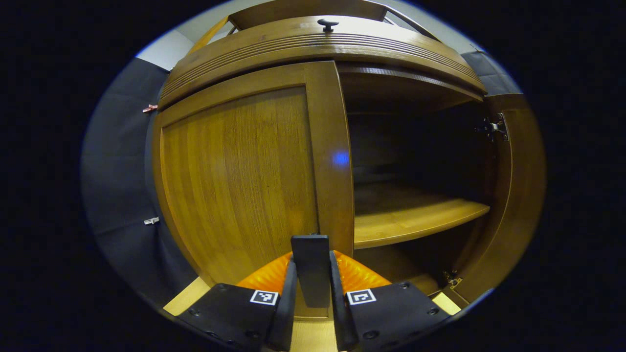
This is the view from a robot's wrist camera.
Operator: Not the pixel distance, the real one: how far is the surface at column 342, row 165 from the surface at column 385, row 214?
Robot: I'd say 0.136 meters.
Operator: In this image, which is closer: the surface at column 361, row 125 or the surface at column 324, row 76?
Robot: The surface at column 324, row 76 is the nearer one.
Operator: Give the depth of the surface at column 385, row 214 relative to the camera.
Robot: 0.216 meters, roughly.
